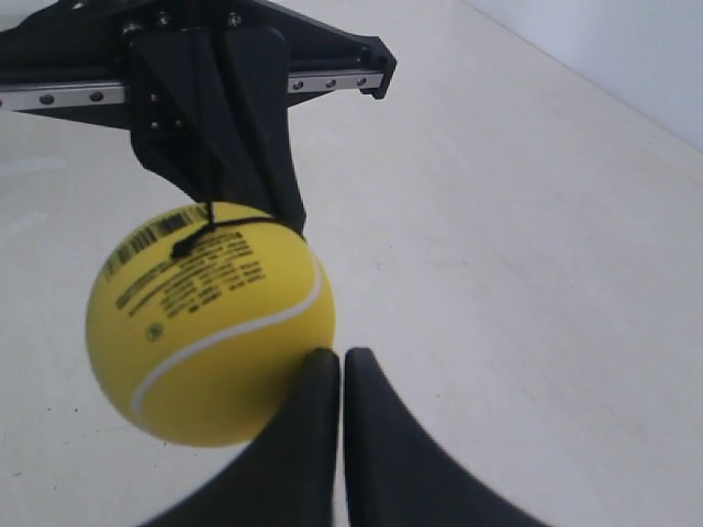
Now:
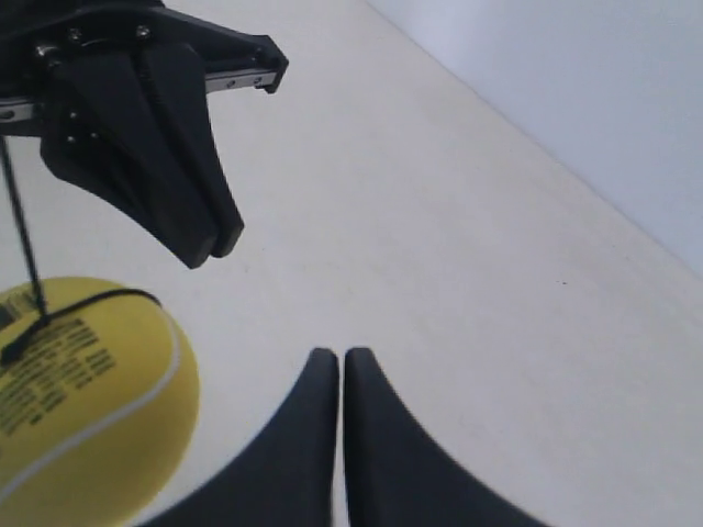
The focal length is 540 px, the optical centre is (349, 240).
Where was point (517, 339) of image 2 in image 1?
[663, 329]
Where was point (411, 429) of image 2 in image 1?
on the gripper
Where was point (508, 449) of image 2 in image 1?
[663, 443]
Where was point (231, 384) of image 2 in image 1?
hidden
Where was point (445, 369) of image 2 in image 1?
[584, 359]
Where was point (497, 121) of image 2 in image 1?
[615, 106]
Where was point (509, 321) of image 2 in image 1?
[651, 310]
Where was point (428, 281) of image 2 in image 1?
[556, 270]
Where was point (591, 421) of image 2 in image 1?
out of view
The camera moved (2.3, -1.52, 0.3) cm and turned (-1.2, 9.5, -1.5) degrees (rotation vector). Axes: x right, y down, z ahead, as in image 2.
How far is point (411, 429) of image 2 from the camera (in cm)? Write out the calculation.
Same point in image 1: it moves with the camera, so can't triangulate
Estimated depth ≈ 8.3 cm
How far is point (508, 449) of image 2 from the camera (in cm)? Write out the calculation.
Same point in image 1: (663, 443)
Lens distortion: small
With the camera's turn undone = (663, 443) rotated by (1.2, -9.5, 1.5) degrees = (546, 422)
Shift in x = 546 - 508 = 38 px
Pixels from centre = 546 - 349 = 197 px
Depth = (focal length × move right - pixels from centre × move ahead) / shift = (540 × 2.3 - 197 × 0.3) / 38 = (1242 - 59.1) / 38 = 1182.9 / 38 = 31.1 cm
